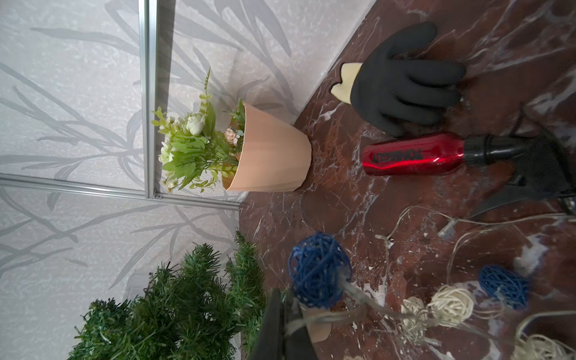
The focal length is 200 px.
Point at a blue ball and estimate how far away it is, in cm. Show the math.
Pixel: (501, 281)
Endpoints: (497, 298), (512, 271)
Span in pixels = sqrt((512 - 497)^2 + (298 - 271)^2) = 31 px
Physical span: about 2.7 cm
Depth = focal length * physical span / span in pixels = 200 * 2.7 / 31 = 17.4 cm
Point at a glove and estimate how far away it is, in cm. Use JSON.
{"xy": [387, 86], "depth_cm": 30.1}
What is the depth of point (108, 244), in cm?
75.0
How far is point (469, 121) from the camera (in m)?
0.234
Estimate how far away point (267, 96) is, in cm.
58.2
